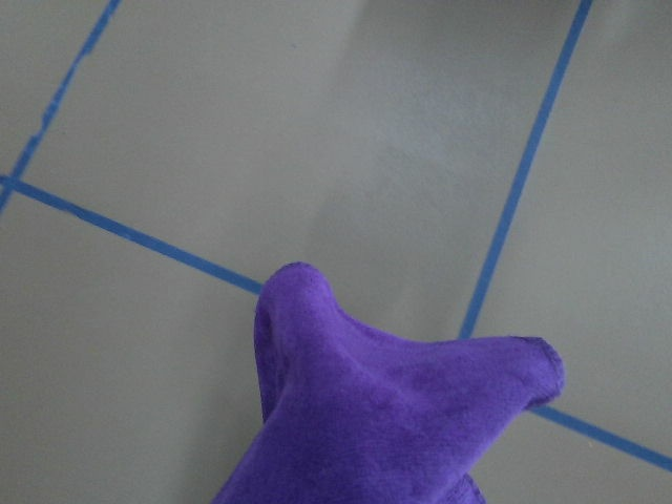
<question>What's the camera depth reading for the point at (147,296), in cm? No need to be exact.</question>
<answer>40 centimetres</answer>
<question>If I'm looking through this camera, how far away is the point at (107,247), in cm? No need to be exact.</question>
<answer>41 centimetres</answer>
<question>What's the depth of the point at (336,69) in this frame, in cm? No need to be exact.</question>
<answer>44 centimetres</answer>
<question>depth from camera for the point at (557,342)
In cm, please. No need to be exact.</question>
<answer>40 centimetres</answer>
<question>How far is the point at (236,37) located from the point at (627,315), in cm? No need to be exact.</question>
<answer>42 centimetres</answer>
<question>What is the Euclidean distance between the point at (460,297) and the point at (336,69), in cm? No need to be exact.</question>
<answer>23 centimetres</answer>
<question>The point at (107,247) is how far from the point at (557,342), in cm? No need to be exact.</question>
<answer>38 centimetres</answer>
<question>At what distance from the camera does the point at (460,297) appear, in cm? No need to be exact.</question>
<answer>40 centimetres</answer>
